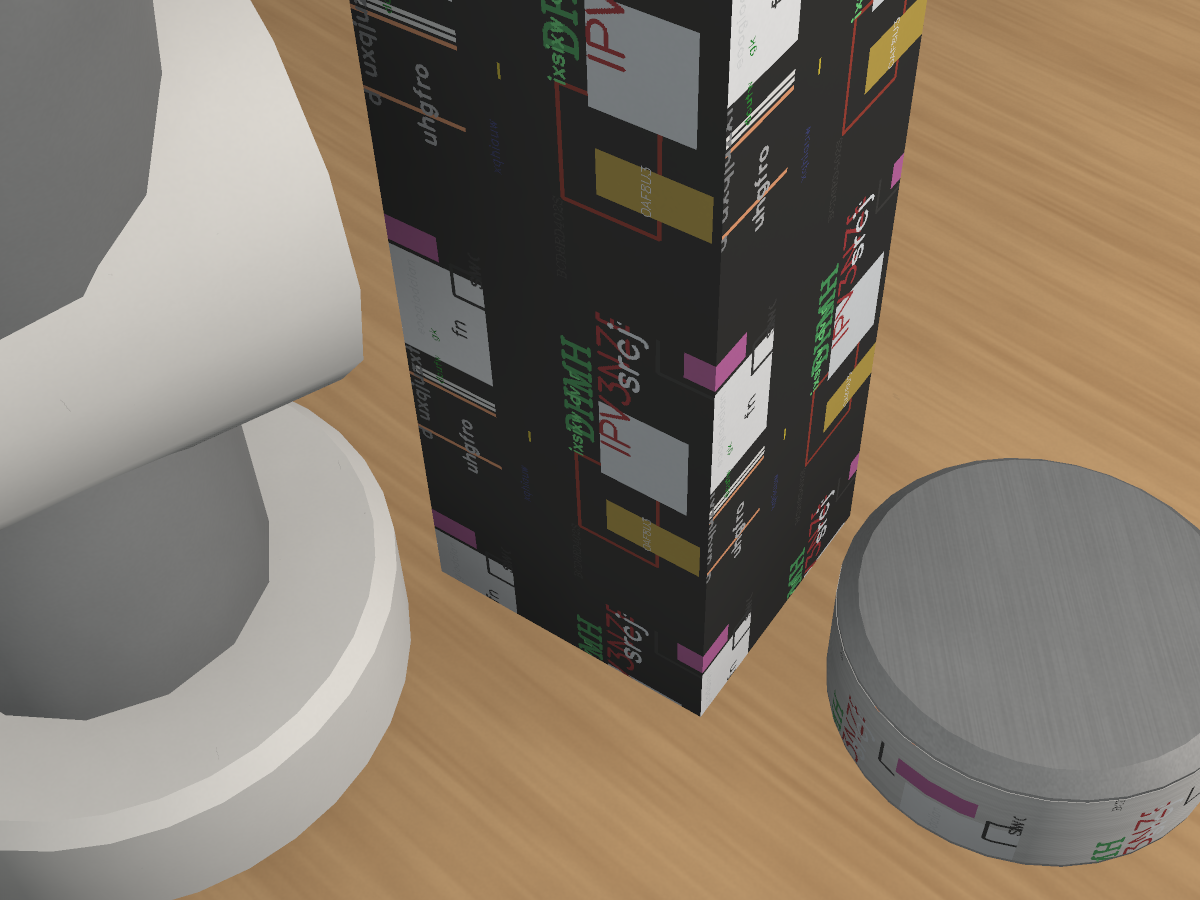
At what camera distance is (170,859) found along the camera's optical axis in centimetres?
31.1

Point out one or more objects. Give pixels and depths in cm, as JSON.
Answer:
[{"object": "can", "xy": [1023, 660], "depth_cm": 31.8}]

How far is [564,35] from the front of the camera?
238mm

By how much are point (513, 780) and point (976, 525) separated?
112 millimetres

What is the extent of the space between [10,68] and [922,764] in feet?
0.694

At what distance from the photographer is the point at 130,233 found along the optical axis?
0.235 metres

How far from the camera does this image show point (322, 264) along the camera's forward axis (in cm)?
25.4

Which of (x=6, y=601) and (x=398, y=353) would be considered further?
(x=398, y=353)

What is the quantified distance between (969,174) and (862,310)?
165mm

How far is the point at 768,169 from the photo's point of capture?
25.1cm

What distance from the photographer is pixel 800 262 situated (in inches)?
11.07

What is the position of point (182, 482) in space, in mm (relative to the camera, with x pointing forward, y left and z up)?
(288, 75, -6)

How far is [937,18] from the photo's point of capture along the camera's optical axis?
20.56 inches

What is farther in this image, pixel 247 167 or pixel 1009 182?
pixel 1009 182

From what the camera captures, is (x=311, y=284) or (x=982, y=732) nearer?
(x=311, y=284)

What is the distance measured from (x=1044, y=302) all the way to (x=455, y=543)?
0.179 m

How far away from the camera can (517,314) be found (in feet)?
0.958

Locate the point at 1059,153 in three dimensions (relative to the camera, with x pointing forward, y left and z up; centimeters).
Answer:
(47.6, -13.6, 8.8)
